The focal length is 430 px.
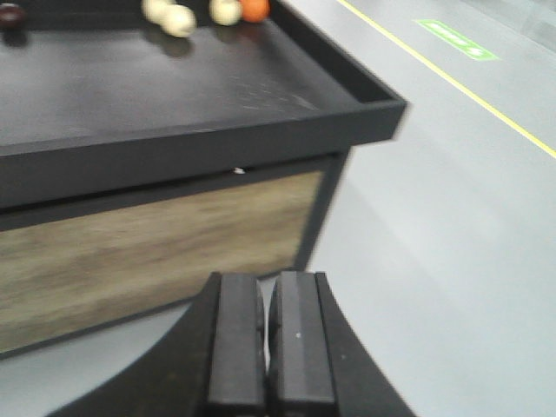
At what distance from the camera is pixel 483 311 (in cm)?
141.8

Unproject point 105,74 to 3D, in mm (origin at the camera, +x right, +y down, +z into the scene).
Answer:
(-336, -240, 912)

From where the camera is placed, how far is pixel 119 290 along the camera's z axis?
3.099 feet

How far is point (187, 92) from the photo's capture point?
36.09 inches

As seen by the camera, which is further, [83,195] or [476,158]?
[476,158]

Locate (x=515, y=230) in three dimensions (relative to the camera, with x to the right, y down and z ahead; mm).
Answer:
(1029, 175, 1777)

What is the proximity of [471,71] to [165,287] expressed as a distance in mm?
2798

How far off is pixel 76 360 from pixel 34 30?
0.782 metres

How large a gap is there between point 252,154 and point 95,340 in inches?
26.23

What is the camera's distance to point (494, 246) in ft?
5.501

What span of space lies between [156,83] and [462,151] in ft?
5.703

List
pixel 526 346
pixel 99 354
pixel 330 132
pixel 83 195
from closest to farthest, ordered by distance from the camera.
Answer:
1. pixel 83 195
2. pixel 330 132
3. pixel 99 354
4. pixel 526 346

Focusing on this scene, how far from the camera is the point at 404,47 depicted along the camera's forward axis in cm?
315.2

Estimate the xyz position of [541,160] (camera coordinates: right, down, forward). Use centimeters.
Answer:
(144.2, -14.5, 225.5)

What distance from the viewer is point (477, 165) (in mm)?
2090

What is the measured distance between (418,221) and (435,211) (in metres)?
0.129

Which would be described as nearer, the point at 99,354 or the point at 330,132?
the point at 330,132

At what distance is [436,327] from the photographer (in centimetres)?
132.9

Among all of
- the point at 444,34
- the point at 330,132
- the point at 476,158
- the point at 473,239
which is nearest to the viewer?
the point at 330,132

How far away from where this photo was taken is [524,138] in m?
2.375

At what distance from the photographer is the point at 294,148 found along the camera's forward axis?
0.821 metres

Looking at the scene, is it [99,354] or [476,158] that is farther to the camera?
[476,158]

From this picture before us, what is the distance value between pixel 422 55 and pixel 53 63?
277.0 cm
